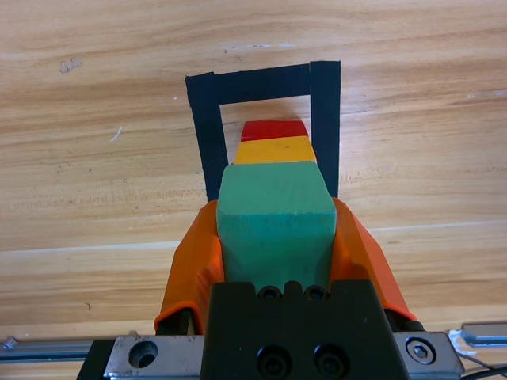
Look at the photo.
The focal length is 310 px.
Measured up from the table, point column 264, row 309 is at 16.4 cm.
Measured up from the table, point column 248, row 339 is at 17.2 cm.
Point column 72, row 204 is 0.0 cm above the table.
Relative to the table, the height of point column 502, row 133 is 0.0 cm.
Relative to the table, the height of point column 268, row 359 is 17.4 cm.
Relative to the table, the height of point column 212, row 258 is 13.6 cm.
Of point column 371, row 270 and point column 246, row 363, point column 246, row 363 is higher.
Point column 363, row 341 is 17.3 cm above the table.
